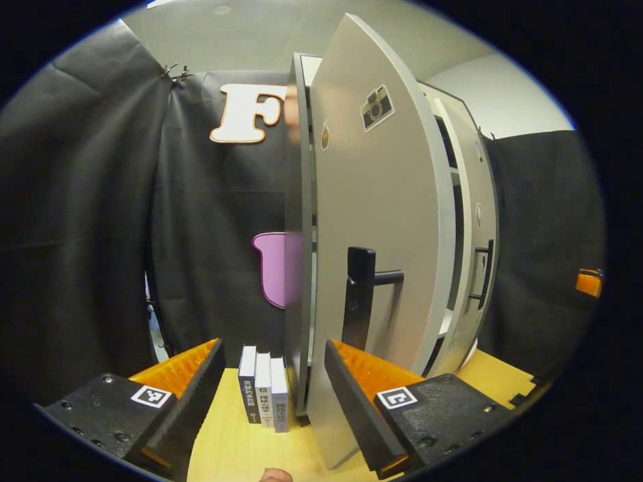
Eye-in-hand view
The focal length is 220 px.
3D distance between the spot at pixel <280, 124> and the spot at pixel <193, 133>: 295 millimetres.
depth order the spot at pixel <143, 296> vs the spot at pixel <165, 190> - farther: The spot at pixel <165, 190>.
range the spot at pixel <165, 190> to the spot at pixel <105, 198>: 234 millimetres.
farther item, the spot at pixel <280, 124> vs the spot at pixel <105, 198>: The spot at pixel <280, 124>.
